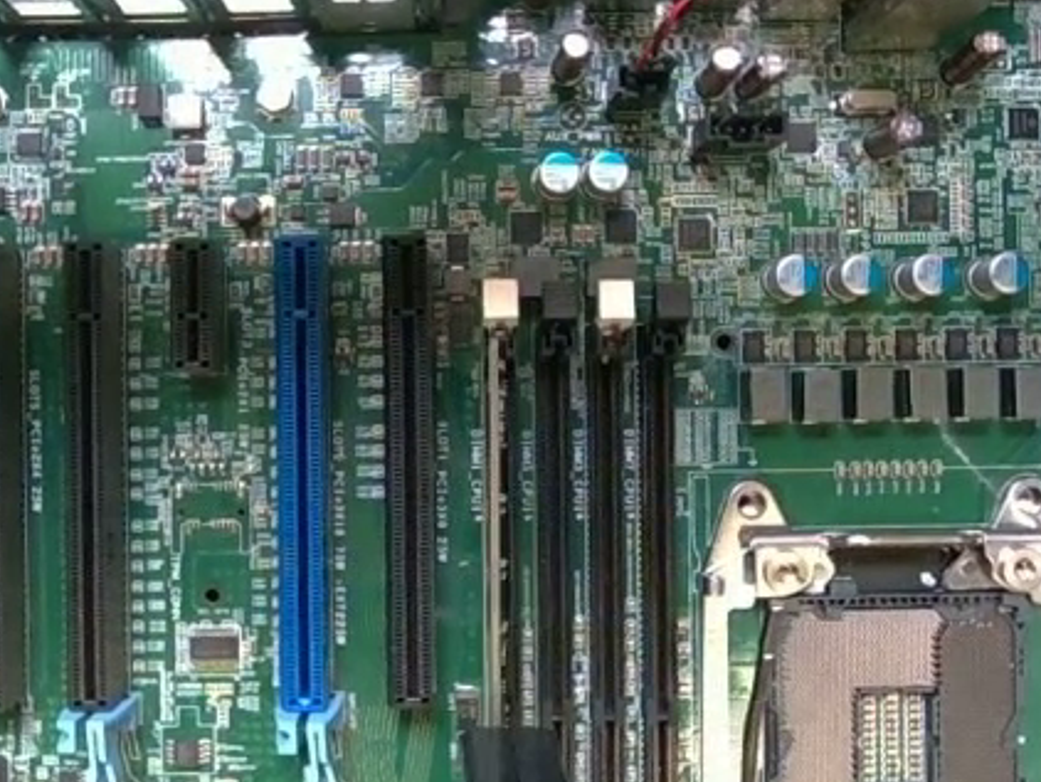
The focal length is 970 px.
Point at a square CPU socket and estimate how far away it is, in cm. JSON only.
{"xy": [896, 721], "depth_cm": 19.2}
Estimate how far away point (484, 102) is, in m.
0.195
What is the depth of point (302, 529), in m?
0.186
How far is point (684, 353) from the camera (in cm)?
19.4
